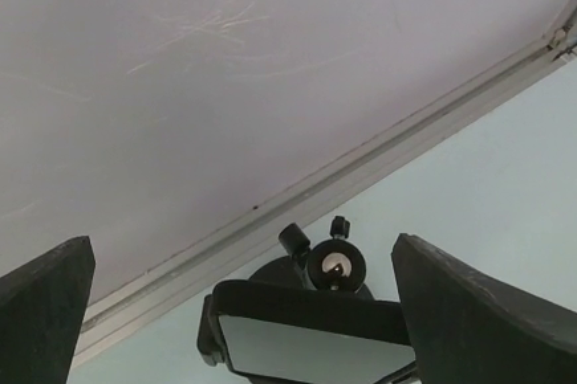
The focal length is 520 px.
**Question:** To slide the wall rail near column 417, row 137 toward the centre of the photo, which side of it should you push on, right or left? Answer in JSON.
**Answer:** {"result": "right"}

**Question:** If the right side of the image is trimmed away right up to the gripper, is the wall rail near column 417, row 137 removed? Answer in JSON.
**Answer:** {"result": "yes"}

